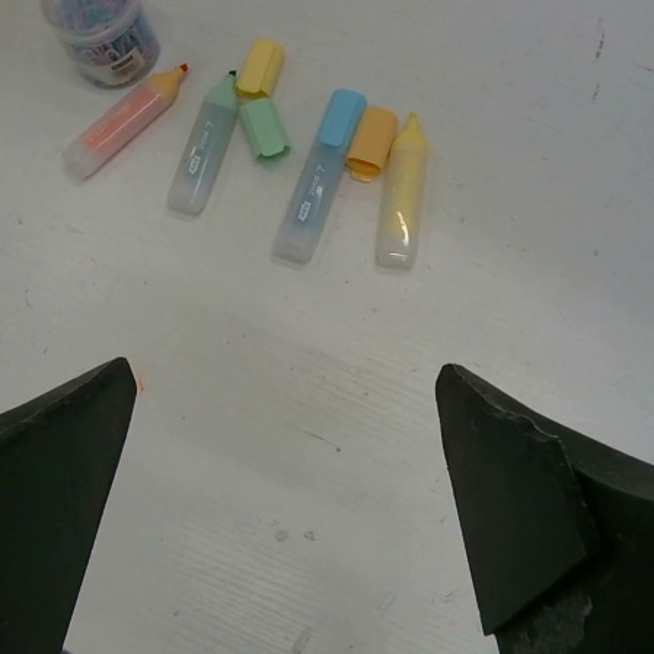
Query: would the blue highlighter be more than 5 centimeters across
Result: No.
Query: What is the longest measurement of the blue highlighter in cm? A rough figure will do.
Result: Around 12 centimeters, longest side.
